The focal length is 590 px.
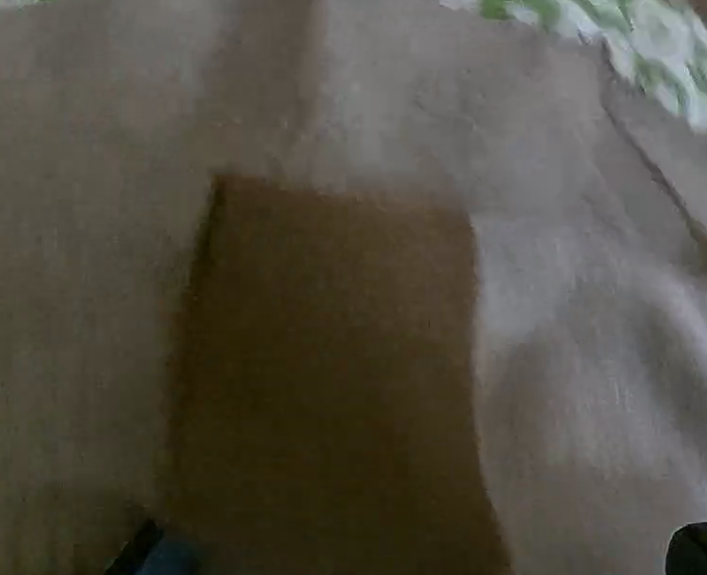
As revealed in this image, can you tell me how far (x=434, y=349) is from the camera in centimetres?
15.6

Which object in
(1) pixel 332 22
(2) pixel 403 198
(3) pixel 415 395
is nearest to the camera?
(3) pixel 415 395

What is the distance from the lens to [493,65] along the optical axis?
0.228 metres

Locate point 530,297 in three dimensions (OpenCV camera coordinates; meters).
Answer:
(0.055, 0.003, 0.178)

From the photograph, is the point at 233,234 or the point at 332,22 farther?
the point at 332,22

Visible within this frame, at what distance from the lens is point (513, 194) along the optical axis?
200 mm

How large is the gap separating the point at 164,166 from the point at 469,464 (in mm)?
117

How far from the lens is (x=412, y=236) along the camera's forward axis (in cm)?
17.1

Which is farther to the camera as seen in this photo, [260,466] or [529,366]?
[529,366]

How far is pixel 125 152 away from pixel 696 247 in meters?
0.221

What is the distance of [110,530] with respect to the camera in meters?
0.114

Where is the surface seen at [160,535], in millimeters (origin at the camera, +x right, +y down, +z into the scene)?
(-36, 44, 97)

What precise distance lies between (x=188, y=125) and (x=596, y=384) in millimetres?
147

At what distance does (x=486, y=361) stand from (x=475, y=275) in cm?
2.7

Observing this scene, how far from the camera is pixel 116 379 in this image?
0.434 ft

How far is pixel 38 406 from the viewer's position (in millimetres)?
123

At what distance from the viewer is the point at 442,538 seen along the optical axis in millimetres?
132
